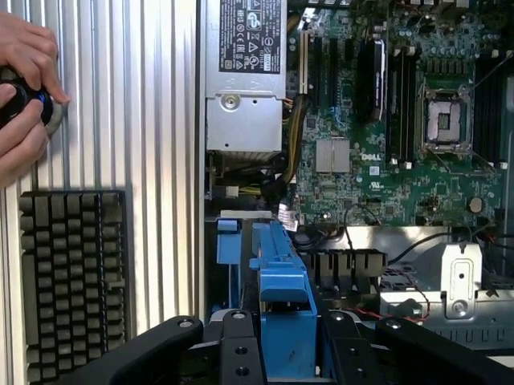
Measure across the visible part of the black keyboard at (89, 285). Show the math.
Physical size ≈ 12.3 cm
Opposite edges: (23, 288), (126, 284)
Size in pixels = √((126 − 23)² + (288 − 284)²) = 103 px
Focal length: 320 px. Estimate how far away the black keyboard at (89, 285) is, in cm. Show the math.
Depth = focal length × physical size / size in pixels = 320 × 12.3 / 103 = 38.2 cm
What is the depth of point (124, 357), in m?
0.083
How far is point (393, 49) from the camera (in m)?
0.410
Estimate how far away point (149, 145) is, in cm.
42.7
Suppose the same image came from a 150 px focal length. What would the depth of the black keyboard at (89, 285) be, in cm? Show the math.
Depth = focal length × physical size / size in pixels = 150 × 12.3 / 103 = 17.9 cm
